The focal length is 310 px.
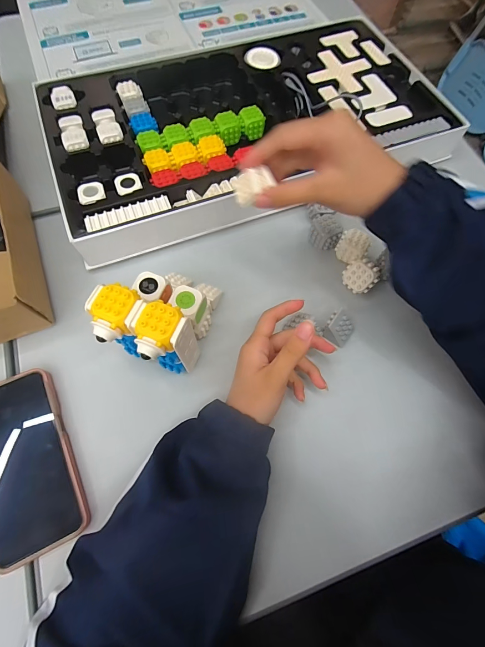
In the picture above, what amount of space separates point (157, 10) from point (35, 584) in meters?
0.877

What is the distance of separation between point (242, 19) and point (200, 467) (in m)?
0.769

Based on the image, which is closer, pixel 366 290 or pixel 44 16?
pixel 366 290

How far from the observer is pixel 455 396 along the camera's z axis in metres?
0.335

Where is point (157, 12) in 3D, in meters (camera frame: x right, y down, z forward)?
(-0.159, -0.584, 0.580)

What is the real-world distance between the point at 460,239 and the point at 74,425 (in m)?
0.388

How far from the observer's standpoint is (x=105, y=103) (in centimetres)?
42.6

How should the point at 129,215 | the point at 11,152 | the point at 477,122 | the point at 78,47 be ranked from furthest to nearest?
1. the point at 477,122
2. the point at 78,47
3. the point at 11,152
4. the point at 129,215

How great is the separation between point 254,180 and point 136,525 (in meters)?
0.296

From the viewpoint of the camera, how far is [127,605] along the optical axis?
0.712ft

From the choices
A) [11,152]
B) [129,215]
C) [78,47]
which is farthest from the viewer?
[78,47]

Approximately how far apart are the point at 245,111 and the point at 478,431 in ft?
1.618

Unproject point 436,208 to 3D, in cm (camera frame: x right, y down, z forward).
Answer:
(14.4, -8.5, 22.9)

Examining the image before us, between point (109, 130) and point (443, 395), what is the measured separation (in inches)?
20.46

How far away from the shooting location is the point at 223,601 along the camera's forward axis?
0.759 ft

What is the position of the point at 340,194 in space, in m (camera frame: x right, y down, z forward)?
(0.078, -0.102, 0.245)

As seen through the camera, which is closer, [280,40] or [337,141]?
[337,141]

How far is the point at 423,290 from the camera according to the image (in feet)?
0.838

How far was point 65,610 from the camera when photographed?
22.3 cm

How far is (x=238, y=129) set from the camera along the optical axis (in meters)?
0.438

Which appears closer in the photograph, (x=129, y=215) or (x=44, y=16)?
(x=129, y=215)

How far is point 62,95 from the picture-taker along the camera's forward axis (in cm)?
42.7

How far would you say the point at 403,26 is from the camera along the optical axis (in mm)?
1716
